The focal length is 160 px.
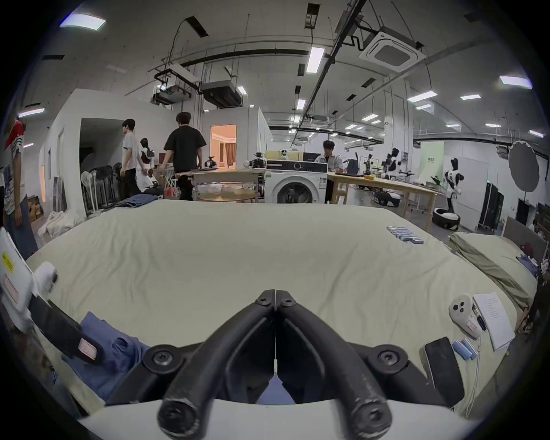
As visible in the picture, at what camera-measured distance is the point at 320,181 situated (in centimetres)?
149.1

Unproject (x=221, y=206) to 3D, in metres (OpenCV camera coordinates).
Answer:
(-0.314, -0.079, 0.931)

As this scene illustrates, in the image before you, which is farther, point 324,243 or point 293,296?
point 324,243

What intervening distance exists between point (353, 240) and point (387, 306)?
32.2cm

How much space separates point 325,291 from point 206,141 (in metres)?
7.179

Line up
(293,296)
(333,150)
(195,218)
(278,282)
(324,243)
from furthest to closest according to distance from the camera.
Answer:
(333,150)
(195,218)
(324,243)
(278,282)
(293,296)

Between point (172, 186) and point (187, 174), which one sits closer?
point (187, 174)

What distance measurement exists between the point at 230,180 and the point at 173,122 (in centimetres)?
569.9

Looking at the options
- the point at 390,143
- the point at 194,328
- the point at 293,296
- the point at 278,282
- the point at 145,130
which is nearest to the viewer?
the point at 194,328

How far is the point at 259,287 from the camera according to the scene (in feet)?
1.136

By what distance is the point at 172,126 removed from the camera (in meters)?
4.732

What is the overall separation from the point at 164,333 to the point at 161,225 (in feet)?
1.825

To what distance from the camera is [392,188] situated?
1.456 metres

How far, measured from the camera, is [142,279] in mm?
310

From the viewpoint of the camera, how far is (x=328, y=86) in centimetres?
618.5

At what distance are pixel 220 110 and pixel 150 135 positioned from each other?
2983 mm

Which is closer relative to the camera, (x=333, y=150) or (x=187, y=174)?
(x=187, y=174)

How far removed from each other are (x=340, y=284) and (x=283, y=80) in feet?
29.847

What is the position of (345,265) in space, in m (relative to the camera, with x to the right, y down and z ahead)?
(0.199, 0.129, 0.424)

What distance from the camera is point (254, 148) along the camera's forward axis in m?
6.014

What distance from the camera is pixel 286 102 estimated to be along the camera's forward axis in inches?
296.16

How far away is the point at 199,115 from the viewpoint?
17.183ft

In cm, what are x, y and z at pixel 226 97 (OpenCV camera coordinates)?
(-166.2, -422.4, 443.5)
